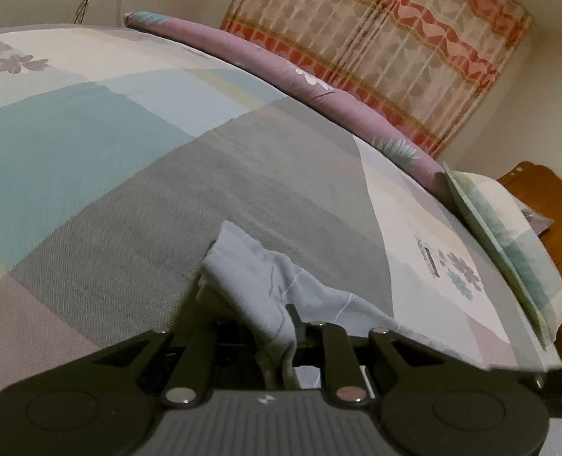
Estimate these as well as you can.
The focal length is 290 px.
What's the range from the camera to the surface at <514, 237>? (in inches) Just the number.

28.3

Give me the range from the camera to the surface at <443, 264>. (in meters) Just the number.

0.432

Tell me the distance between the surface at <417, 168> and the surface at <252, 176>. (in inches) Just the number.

32.6

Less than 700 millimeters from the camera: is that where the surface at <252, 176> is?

Yes.

